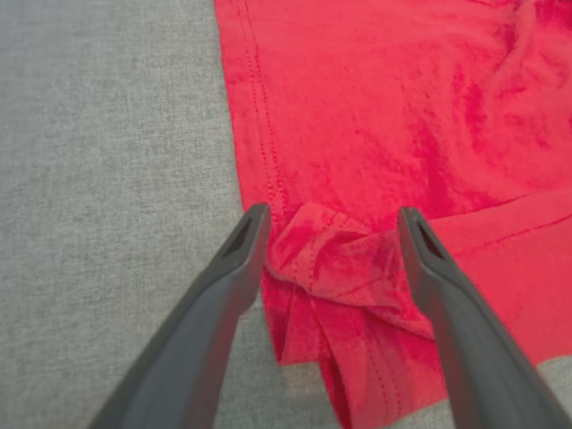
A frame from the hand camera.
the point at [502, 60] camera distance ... 6 inches.
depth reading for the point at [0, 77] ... 6 inches.
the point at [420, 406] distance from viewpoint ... 4 inches.
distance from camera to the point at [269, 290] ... 5 inches.
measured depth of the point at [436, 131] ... 6 inches.
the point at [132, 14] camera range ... 7 inches.
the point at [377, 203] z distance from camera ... 5 inches.
